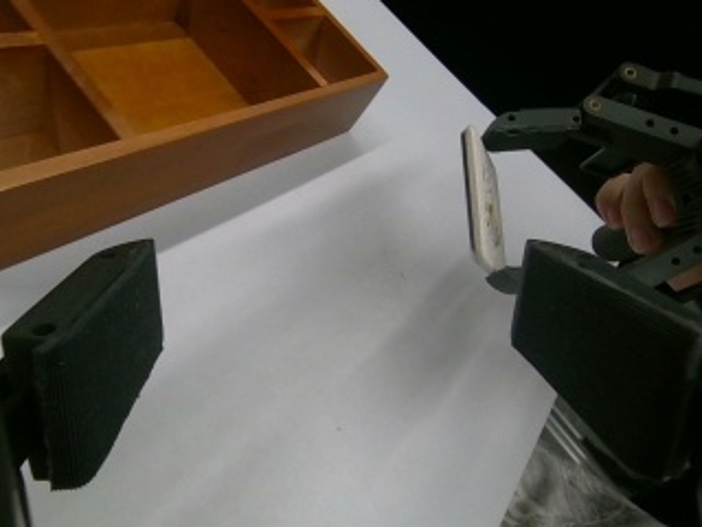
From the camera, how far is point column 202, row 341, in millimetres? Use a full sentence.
The estimated depth of point column 202, row 341 from the camera is 204 millimetres.
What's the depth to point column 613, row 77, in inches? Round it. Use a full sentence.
Along the camera's viewing axis, point column 613, row 77 is 9 inches out.
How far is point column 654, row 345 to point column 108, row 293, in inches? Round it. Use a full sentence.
A straight line from point column 654, row 345 to point column 108, row 293 would be 3 inches long.
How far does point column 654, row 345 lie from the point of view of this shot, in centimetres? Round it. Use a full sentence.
Measured from the camera, point column 654, row 345 is 8 centimetres away.
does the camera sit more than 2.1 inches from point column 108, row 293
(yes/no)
yes
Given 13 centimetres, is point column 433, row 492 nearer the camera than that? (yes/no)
no
